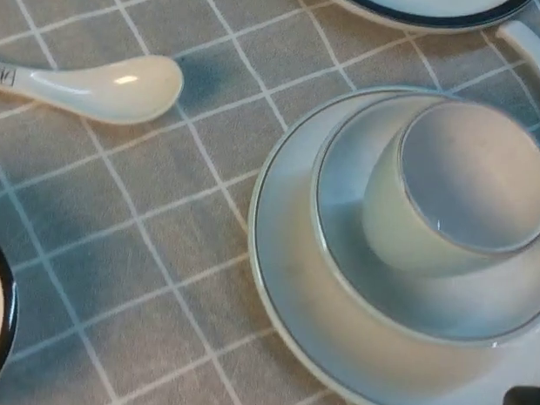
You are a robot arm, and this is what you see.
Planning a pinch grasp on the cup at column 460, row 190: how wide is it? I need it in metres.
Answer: around 0.084m
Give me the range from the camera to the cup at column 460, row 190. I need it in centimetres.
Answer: around 33.5cm
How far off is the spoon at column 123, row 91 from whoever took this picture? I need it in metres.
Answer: around 0.386m
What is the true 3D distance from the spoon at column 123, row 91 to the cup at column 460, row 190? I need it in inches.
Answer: around 6.6in
